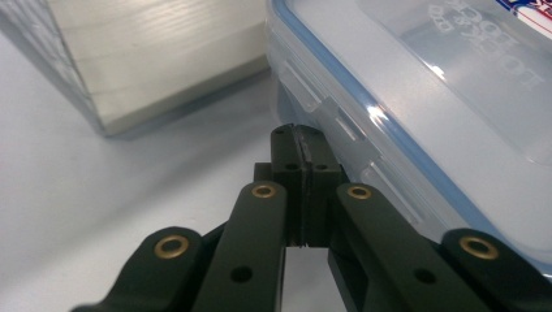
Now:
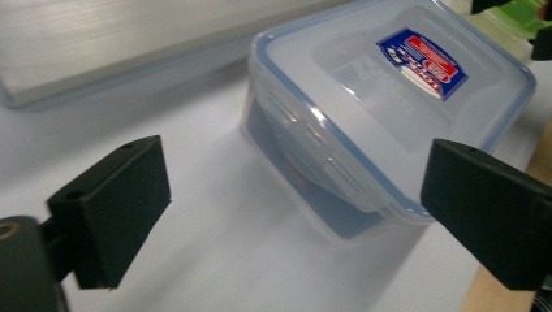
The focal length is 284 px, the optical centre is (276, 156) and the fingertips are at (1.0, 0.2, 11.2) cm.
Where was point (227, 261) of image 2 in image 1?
out of view
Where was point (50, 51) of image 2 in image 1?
[143, 67]
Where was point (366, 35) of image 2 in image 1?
out of view
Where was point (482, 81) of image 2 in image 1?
out of view
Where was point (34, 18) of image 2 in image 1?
[128, 29]
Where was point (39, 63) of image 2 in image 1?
[131, 83]
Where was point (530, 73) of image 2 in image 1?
out of view
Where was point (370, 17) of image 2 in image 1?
out of view
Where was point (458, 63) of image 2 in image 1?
out of view
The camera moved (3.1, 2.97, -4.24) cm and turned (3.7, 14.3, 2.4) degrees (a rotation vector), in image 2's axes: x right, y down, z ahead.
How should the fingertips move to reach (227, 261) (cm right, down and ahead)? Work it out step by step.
In image 1: out of view, so can't triangulate
Estimated depth ≈ 14.9 cm
Right of the camera = (x − centre x) × depth / focal length = (227 − 276) × 14.9 / 284 = -2.6 cm
Down from the camera = (y − centre y) × depth / focal length = (261 − 156) × 14.9 / 284 = 5.5 cm
Offset = (right, down, depth) − fingertips = (-2.6, 5.5, 14.9) − (1.0, 0.2, 11.2) = (-3.6, 5.3, 3.7) cm
Between the fingers? no
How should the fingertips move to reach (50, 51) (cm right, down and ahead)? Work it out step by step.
In image 1: (143, 67)
Lens distortion: small
With the camera's turn undone = (143, 67) rotated by (-3.7, -14.3, -2.4) degrees = (43, 82)
Shift in y = 82 − 51 = 31 px
Pixels from centre = 82 − 156 = -74 px
Depth = (focal length × move down − pixels from centre × move ahead) / shift = (284 × 2.97 − (-74) × (-4.24)) / 31 = (843.48 − 313.76) / 31 = 529.72 / 31 = 17.1 cm
Right of the camera ≈ -13.8 cm
Down from the camera ≈ -6.4 cm
Offset = (right, down, depth) − fingertips = (-13.8, -6.4, 17.1) − (1.0, 0.2, 11.2) = (-14.8, -6.6, 5.9) cm
Between the fingers? no
